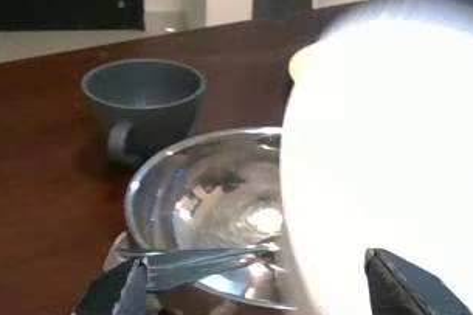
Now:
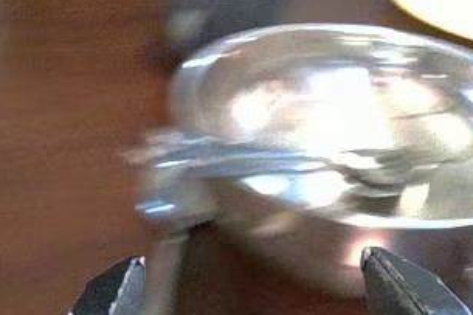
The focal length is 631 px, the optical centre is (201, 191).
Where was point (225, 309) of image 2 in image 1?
out of view
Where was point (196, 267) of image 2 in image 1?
out of view
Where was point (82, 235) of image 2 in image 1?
out of view
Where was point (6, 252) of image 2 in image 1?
out of view
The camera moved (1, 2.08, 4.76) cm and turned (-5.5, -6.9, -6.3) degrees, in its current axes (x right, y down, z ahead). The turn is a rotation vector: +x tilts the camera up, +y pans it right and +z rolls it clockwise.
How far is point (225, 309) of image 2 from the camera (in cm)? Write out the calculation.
In image 1: out of view, so can't triangulate
Depth by eye: about 27.4 cm
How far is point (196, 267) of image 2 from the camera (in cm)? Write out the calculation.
In image 1: out of view, so can't triangulate
Depth by eye: about 29.3 cm
